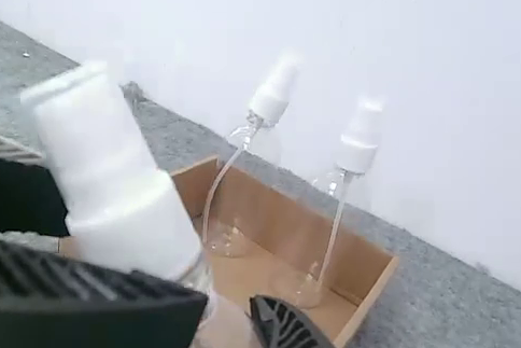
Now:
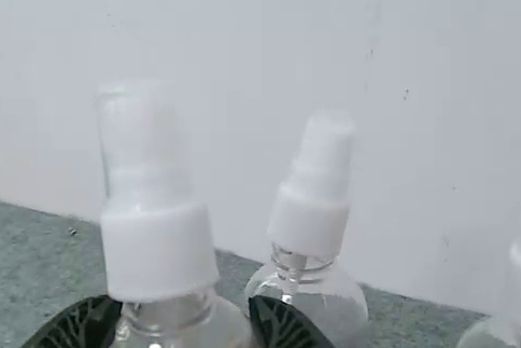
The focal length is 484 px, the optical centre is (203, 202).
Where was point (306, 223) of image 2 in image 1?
[269, 103]
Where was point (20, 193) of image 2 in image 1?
[58, 40]
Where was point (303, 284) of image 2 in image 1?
[259, 133]
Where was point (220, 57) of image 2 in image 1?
out of view
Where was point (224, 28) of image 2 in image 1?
out of view
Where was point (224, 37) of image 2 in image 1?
out of view
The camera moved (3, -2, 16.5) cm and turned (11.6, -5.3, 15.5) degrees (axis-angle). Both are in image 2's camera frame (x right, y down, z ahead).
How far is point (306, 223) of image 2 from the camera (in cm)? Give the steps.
Same point in image 1: (269, 103)
Lens distortion: small
Without the rotation = (269, 103) rotated by (-11.6, 5.3, -15.5) degrees = (297, 181)
Shift in y = 181 - 223 = -42 px
Pixels from centre = 181 - 202 = -21 px
Depth = (focal length * move down - pixels from centre * move ahead) / shift = (484 * (-2) - (-21) * 16.5) / (-42) = (-968 - (-346.5)) / (-42) = -621.5 / (-42) = 14.8 cm
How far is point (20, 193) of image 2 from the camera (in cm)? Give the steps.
Same point in image 1: (58, 40)
Lens distortion: small
Without the rotation = (58, 40) rotated by (-11.6, 5.3, -15.5) degrees = (87, 180)
Shift in x = 87 - 20 = 67 px
Pixels from centre = 87 - 203 = -116 px
Depth = (focal length * move right - pixels from centre * move ahead) / shift = (484 * 3 - (-116) * 16.5) / 67 = (1452 - (-1914)) / 67 = 3366 / 67 = 50.2 cm
